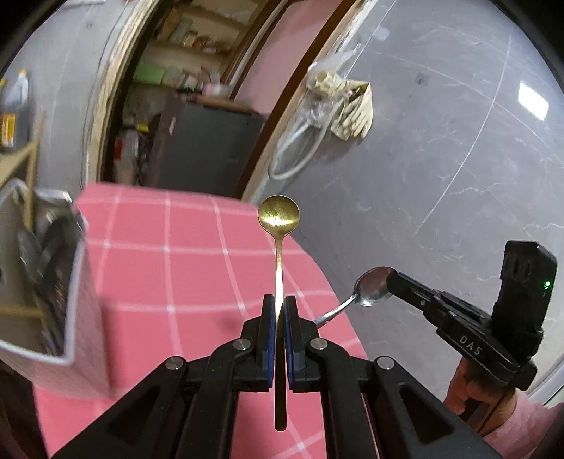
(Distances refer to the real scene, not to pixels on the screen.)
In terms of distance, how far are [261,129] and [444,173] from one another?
102.9 cm

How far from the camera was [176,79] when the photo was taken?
1.25 meters

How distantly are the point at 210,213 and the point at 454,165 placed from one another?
2.263ft

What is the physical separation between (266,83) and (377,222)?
120.7 centimetres

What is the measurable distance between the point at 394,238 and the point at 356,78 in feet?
2.24

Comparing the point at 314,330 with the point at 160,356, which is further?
the point at 160,356

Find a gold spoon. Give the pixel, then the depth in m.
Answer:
(279,214), 0.148 m

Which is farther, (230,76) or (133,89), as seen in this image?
(230,76)

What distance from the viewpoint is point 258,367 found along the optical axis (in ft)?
0.24

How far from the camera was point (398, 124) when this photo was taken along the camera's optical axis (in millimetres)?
581

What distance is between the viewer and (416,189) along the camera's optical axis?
1.869 ft

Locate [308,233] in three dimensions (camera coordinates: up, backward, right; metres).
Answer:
(0.051, -0.914, 0.125)

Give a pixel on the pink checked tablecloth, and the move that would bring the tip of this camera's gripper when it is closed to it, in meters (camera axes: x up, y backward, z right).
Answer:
(169, 254), offset (0.022, -0.179, -0.172)

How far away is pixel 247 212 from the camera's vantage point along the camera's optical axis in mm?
480

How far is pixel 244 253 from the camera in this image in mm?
391

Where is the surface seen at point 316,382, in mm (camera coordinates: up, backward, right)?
(-50, -68, 14)

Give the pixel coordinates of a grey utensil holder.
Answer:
(74, 283)

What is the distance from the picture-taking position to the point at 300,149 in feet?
2.85

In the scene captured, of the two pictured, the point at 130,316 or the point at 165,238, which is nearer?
the point at 130,316

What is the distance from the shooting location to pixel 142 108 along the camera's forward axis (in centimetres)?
128.8
